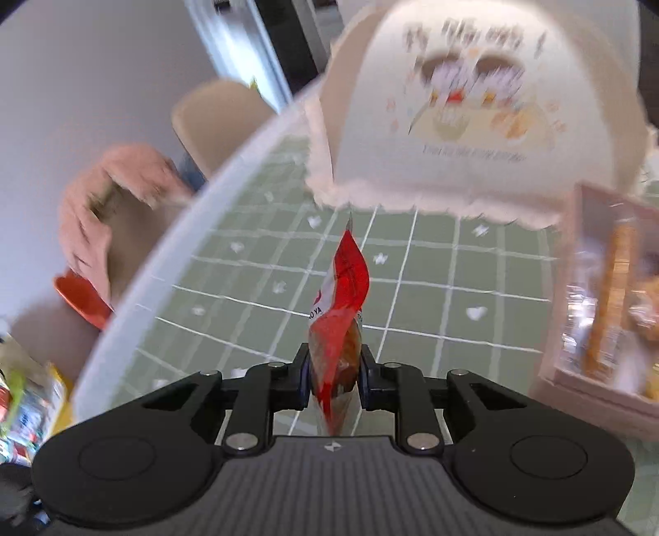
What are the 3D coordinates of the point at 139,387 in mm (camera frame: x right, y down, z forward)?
(-229, 130, 292)

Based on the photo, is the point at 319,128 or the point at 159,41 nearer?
the point at 319,128

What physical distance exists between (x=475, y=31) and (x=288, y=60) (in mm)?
3388

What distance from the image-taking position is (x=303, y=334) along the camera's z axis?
0.281 metres

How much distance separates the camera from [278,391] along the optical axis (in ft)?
0.276

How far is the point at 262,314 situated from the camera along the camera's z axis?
1.013 feet

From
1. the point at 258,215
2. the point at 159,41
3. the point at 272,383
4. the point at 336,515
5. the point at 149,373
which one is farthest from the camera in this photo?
the point at 159,41

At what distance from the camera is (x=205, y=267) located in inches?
15.20

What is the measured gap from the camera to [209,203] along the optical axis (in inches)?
19.46

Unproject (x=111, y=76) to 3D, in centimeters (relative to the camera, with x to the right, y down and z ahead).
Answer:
(-131.9, -118.9, 116.5)

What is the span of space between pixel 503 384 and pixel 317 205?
301 millimetres

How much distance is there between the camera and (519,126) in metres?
0.259

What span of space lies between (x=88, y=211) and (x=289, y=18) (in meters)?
3.385

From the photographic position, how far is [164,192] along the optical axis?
0.925m

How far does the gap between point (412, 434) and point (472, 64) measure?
36.4 centimetres

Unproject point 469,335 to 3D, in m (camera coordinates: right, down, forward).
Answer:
(0.112, 0.048, 0.233)

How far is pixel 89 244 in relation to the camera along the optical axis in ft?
2.546

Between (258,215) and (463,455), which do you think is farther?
(258,215)

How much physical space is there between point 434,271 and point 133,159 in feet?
3.472

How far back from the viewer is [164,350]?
1.041 feet

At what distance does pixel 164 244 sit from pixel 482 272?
0.472 metres

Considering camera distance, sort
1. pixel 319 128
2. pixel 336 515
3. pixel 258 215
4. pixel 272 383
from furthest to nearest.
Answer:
pixel 319 128 → pixel 258 215 → pixel 272 383 → pixel 336 515

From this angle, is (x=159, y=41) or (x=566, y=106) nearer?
(x=566, y=106)
